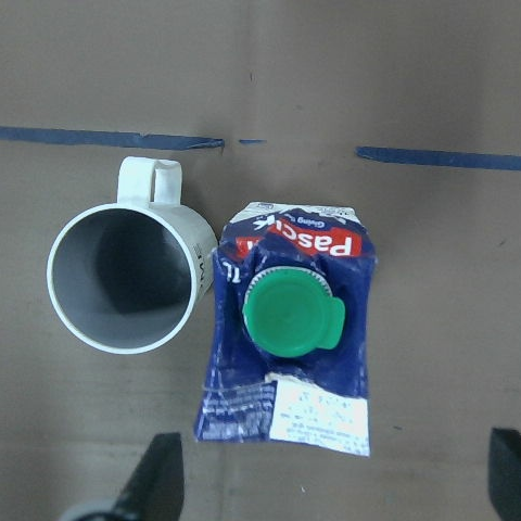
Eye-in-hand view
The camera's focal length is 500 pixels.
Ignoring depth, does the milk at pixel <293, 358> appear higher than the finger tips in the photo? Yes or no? Yes.
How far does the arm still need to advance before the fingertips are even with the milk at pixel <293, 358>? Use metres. 0.026
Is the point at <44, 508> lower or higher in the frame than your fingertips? Lower.
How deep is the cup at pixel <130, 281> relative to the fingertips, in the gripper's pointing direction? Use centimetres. 19.8
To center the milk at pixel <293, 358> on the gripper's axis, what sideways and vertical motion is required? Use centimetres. left 1.3 and up 2.1
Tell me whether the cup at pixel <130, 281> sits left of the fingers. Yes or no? Yes.
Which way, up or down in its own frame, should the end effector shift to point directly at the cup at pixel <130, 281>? up
